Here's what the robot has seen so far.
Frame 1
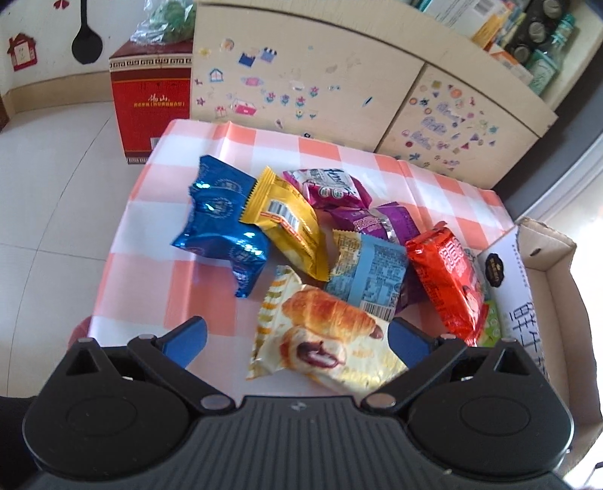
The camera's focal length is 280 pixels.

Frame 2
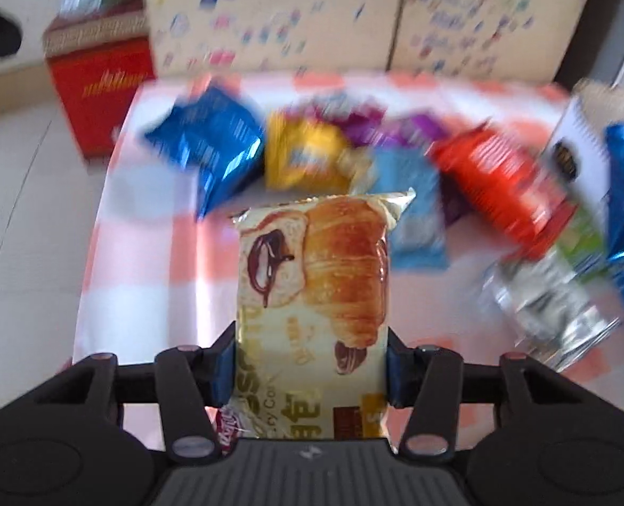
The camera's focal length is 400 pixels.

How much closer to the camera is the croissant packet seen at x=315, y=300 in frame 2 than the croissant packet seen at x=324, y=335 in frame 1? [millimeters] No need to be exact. 44mm
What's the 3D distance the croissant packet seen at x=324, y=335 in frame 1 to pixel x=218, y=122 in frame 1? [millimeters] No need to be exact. 299mm
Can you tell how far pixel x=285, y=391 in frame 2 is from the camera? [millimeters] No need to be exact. 112mm
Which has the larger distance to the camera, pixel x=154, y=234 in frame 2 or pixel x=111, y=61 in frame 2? pixel x=111, y=61 in frame 2
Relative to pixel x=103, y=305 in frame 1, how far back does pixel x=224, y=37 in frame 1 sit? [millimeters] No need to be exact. 57mm
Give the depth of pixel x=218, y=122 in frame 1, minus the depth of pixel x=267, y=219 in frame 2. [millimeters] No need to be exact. 190mm
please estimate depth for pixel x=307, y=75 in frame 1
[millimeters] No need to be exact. 276mm
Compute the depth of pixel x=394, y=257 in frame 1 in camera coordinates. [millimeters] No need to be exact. 212mm
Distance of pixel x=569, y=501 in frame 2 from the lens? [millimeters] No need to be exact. 43mm
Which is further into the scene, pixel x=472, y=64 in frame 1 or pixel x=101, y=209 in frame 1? pixel x=101, y=209 in frame 1
